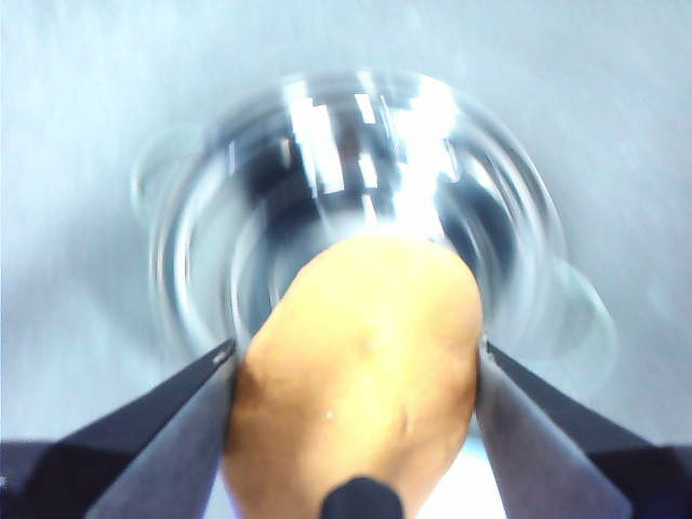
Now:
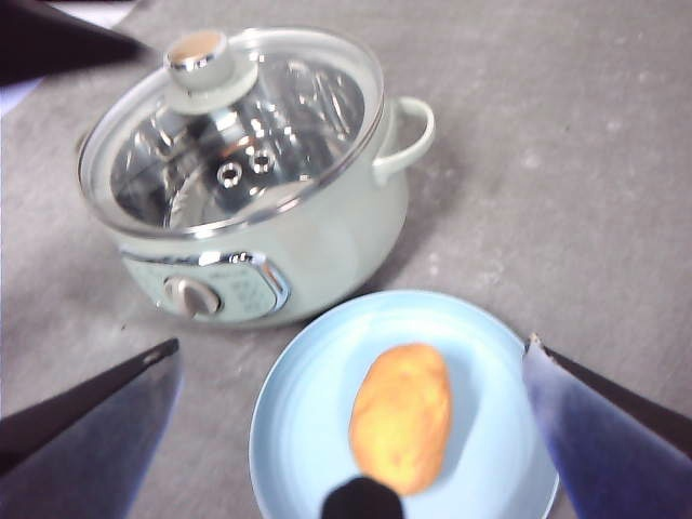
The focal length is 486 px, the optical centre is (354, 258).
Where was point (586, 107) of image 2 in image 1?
out of view
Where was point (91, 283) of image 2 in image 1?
[126, 291]
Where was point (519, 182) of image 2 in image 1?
[644, 327]
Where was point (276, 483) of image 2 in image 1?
out of view
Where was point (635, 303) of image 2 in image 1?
out of view
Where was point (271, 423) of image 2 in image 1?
out of view
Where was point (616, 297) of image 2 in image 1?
out of view
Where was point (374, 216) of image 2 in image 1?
hidden
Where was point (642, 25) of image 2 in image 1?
out of view
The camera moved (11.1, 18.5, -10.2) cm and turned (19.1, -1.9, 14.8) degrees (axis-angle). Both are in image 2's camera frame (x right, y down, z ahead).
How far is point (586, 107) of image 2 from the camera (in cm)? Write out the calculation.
Same point in image 1: out of view, so can't triangulate
Estimated depth ≈ 48.9 cm
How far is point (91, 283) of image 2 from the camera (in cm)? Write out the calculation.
Same point in image 1: (126, 291)
Lens distortion: small
Corrected for the turn = (126, 291) rotated by (-19.1, 1.9, -14.8) degrees = (162, 524)
Disparity in y = 524 - 283 = 241 px
Pixels from centre = 524 - 258 = 266 px
Depth = (focal length × move down - pixels from centre × move ahead) / disparity = (486 × 18.5 - 266 × (-10.2)) / 241 = (8991 - (-2713.2)) / 241 = 11704.2 / 241 = 48.6 cm
